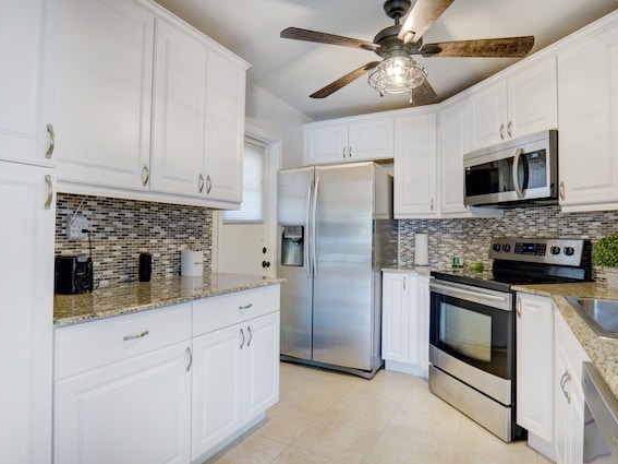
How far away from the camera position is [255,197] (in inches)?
129

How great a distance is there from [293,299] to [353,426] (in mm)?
1226

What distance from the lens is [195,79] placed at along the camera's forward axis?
6.62ft

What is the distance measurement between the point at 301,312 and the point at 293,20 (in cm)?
224

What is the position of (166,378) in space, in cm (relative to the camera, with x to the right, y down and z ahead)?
(-61, 63, 153)

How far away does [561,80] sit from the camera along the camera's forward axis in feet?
6.91

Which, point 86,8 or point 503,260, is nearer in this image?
point 86,8

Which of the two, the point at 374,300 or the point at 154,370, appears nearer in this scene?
the point at 154,370

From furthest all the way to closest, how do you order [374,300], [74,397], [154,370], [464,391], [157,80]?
[374,300], [464,391], [157,80], [154,370], [74,397]

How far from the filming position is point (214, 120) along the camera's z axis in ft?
7.03

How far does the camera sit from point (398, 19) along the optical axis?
6.07ft

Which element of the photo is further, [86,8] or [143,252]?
[143,252]

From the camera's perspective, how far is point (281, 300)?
3260mm

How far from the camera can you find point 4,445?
1051mm

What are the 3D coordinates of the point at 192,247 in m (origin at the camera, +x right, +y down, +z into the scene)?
(-0.80, 0.10, 2.44)

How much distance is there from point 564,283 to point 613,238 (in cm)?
36

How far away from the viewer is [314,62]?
2.61 metres

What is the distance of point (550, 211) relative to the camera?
256 cm

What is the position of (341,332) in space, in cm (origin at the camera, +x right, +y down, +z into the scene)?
(28, 85, 303)

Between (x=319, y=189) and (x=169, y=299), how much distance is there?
184 cm

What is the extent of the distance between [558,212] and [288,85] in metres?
2.27

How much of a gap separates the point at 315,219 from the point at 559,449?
83.3 inches

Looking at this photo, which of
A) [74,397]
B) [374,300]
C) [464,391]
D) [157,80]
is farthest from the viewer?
[374,300]
